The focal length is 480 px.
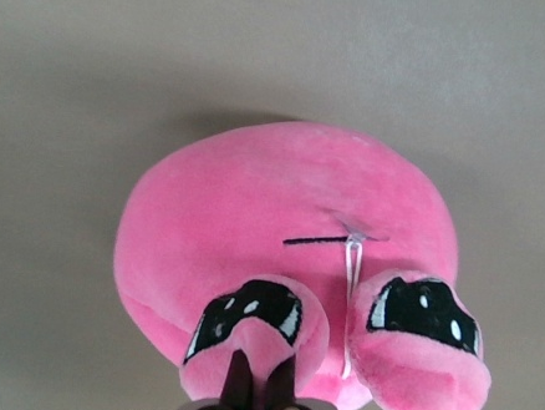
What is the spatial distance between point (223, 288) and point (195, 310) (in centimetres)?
1.7

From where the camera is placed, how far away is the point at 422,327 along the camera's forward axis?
160 mm

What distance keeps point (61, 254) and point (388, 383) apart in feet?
1.058

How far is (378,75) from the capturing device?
1.123ft

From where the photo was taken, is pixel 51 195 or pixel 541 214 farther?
pixel 51 195

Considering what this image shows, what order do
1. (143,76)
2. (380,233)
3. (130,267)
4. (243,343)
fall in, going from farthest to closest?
(143,76) → (130,267) → (380,233) → (243,343)

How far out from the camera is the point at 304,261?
0.698 feet

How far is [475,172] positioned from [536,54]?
93 millimetres

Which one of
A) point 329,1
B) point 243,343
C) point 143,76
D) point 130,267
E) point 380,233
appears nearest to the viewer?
point 243,343

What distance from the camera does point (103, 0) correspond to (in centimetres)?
34.5

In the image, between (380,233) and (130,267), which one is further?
(130,267)

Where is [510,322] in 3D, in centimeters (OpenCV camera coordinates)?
(19.5, 9.6, 38.4)

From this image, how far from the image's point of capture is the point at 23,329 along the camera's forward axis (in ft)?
1.380

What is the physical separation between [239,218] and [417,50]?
0.196 metres

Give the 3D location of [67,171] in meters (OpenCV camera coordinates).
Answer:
(-0.159, -0.026, 0.381)

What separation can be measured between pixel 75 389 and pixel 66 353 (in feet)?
0.119

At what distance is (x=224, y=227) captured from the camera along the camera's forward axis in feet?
0.756

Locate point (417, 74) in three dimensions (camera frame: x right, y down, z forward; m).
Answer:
(0.104, -0.094, 0.340)

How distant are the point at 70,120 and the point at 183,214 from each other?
7.08 inches

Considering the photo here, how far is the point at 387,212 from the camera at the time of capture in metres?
0.236

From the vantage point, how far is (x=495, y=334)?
38.8cm

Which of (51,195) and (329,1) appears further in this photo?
(51,195)

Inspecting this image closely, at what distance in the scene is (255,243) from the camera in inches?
8.74
